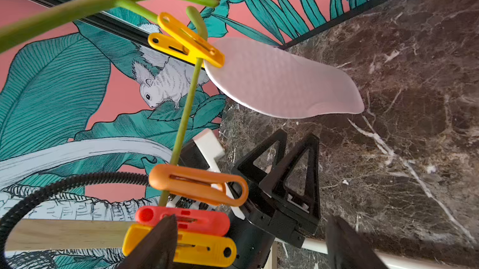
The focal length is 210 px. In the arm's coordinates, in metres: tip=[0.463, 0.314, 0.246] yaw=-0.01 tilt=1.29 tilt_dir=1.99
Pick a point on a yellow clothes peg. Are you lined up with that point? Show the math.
Yellow clothes peg: at (202, 248)
Where the gripper would land if lowered vertically: (447, 245)
Error right in the picture ≈ -0.041 m
Error up in the picture ≈ -0.007 m
Picture right, in the arm's axes = (cos(yaw), sin(yaw)) = (cos(-0.01), sin(-0.01)) = (1.000, -0.010)
Picture up, in the arm's axes = (-sin(yaw), cos(yaw)) = (0.010, 1.000)
Move = error right × picture right + error up × picture up = -0.041 × (1.000, -0.010) + (-0.007) × (0.010, 1.000) = (-0.041, -0.007) m
Target = tip + move = (0.463, 0.314) + (-0.041, -0.007) = (0.422, 0.307) m
Distance to move = √((-0.041)² + (-0.007)²) = 0.042 m
Lined up (within 0.02 m)? 0.042 ≥ 0.02, so no
